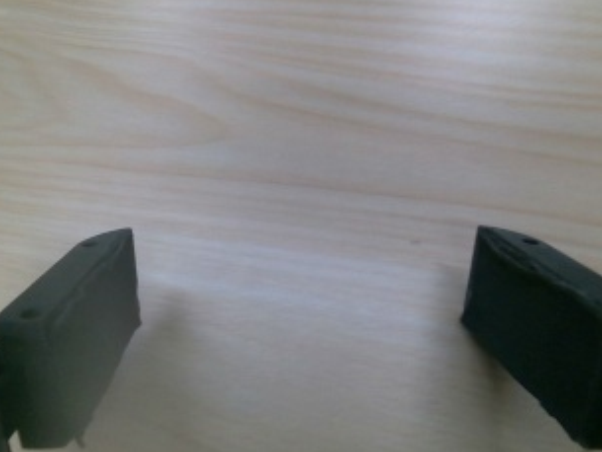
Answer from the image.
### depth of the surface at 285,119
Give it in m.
approx. 0.141 m

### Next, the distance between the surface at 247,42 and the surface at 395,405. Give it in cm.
approx. 13.1 cm

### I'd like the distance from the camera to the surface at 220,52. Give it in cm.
approx. 15.7 cm

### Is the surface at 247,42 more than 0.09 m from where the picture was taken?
yes

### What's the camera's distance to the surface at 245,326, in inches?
approx. 4.4 in

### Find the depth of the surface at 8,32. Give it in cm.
approx. 16.4 cm

